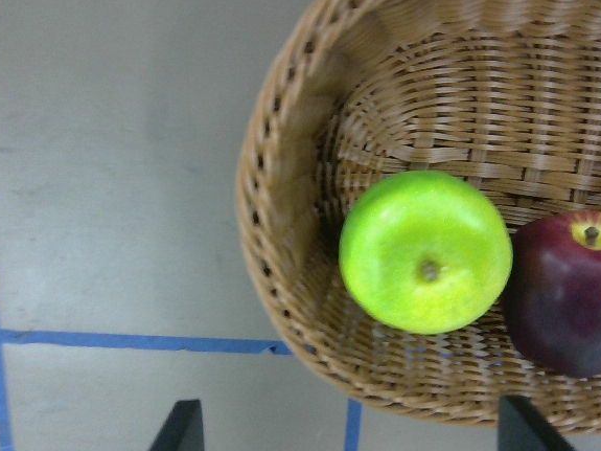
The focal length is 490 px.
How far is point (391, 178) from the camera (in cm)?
23.8
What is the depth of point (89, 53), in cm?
26.9
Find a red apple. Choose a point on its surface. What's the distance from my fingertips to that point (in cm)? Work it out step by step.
Where the fingertips would meet: pixel (347, 408), depth ≈ 16.0 cm
Red apple: pixel (573, 296), depth ≈ 24.6 cm
Ahead = object depth − fingertip depth = 24.6 − 16.0 = 8.6 cm
Right of the fingertips ≈ 12.1 cm
Down from the fingertips ≈ -2.6 cm
Distance = √(ahead² + right² + down²) = √(8.6² + 12.1² + (-2.6)²) = 15.1 cm
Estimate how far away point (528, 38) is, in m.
0.272
